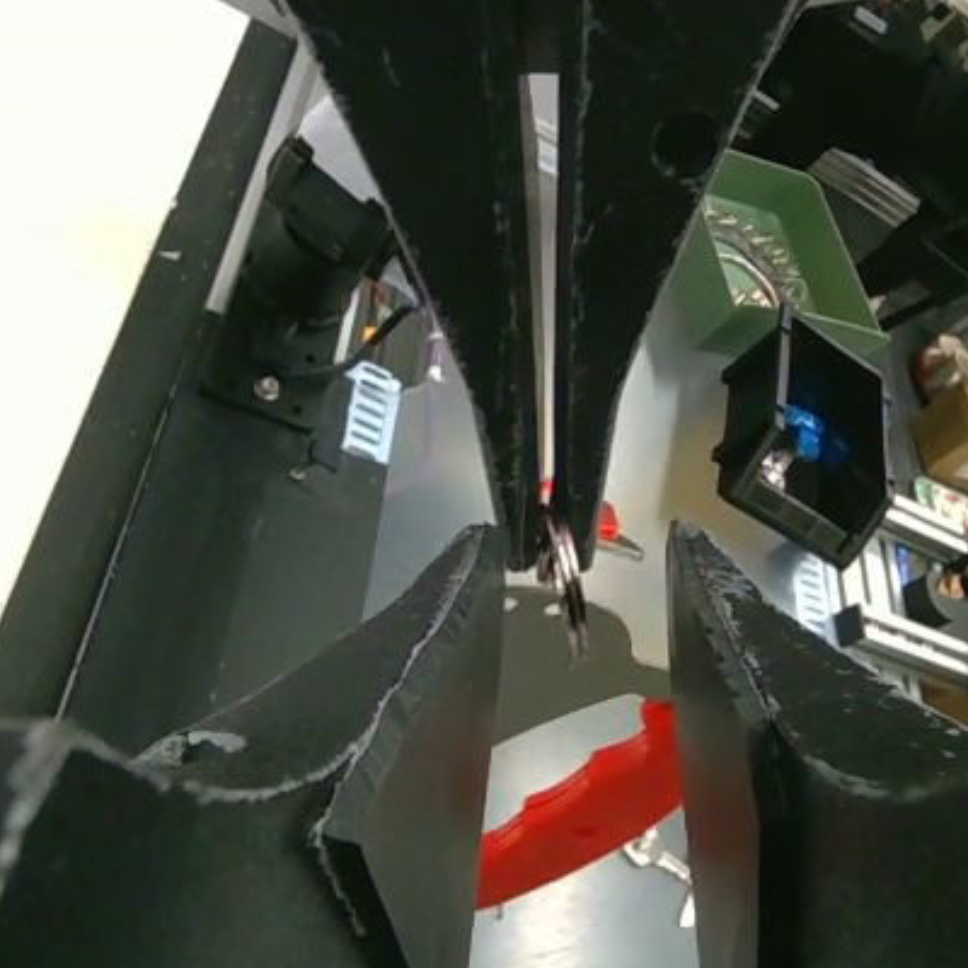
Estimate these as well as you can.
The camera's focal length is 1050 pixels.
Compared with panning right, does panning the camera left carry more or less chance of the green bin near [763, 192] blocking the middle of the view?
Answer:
less
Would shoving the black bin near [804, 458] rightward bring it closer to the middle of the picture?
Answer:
no
